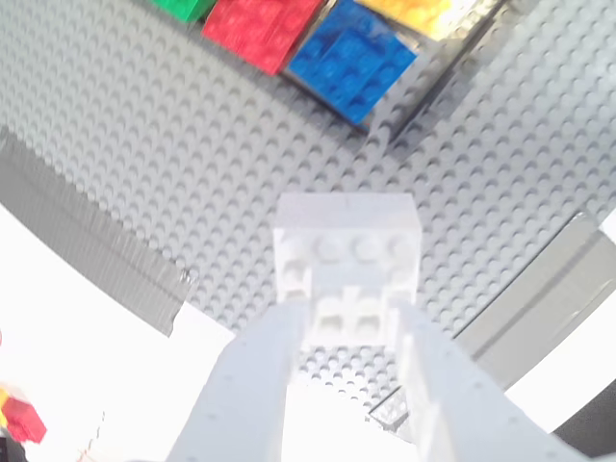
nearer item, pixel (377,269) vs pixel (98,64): Pixel (377,269)
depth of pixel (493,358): 23.9 cm
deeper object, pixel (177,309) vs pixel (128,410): Pixel (128,410)
